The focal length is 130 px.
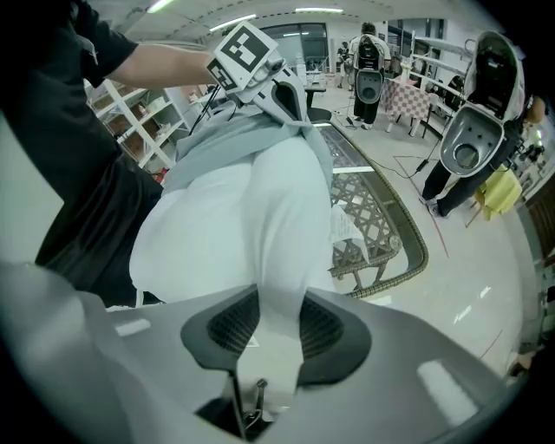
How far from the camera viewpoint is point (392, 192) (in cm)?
26.0

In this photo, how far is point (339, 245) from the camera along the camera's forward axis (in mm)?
243

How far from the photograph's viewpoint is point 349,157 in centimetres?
35.4

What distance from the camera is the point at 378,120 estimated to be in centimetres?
159.5

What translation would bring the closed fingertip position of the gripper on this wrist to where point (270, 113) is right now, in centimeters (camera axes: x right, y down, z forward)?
(-0.5, -23.5, 7.5)

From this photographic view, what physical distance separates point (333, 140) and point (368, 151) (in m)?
1.363

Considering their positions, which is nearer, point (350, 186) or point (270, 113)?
point (270, 113)

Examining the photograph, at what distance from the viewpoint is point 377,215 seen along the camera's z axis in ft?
0.828

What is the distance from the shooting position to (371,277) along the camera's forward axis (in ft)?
0.647

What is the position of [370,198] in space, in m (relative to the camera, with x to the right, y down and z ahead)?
(0.227, -0.058, 0.276)

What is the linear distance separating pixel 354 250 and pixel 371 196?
0.151 meters

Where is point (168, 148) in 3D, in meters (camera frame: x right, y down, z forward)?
(-2.196, -1.484, 1.978)

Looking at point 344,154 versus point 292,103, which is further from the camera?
point 344,154

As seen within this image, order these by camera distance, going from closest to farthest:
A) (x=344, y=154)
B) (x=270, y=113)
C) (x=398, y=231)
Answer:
1. (x=270, y=113)
2. (x=398, y=231)
3. (x=344, y=154)

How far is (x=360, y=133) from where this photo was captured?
1470 millimetres

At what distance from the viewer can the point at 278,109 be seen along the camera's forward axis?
17.8 centimetres

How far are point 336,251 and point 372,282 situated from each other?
8.8cm

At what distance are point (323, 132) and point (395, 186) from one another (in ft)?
3.656

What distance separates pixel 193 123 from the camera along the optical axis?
80.69 inches

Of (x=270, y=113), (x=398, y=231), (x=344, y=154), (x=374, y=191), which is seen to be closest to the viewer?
(x=270, y=113)

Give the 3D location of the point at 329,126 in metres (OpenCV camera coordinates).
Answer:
(0.219, -0.400, 0.451)

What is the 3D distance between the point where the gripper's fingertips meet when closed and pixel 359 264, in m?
0.196

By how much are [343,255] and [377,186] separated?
21.4 cm

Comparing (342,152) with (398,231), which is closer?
(398,231)

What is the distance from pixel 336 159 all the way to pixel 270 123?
0.254 metres
